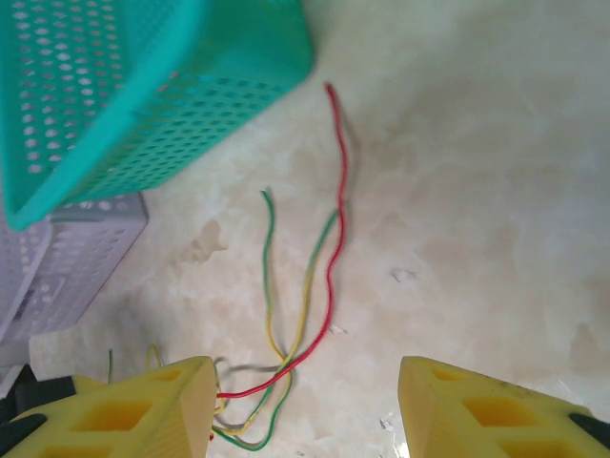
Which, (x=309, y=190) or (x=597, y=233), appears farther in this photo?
(x=309, y=190)

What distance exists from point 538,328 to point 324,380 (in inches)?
4.59

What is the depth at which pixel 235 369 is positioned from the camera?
0.267 metres

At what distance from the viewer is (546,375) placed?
0.480 feet

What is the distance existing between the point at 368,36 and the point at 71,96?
258mm

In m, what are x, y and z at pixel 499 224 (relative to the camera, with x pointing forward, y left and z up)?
(0.157, -0.082, 0.004)

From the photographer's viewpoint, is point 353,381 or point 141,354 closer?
point 353,381

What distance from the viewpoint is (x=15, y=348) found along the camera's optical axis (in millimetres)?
633

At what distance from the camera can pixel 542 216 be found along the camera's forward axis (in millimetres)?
147

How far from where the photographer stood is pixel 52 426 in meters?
0.061

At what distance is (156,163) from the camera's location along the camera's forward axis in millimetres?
258

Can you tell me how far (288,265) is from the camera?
23.5 centimetres

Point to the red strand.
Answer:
(342, 181)

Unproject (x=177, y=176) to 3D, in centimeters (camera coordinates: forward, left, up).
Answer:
(31.6, 10.8, 4.8)

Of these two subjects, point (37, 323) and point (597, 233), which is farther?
point (37, 323)

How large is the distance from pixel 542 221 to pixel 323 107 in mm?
128

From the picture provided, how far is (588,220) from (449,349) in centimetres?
7.7

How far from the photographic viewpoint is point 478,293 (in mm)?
162
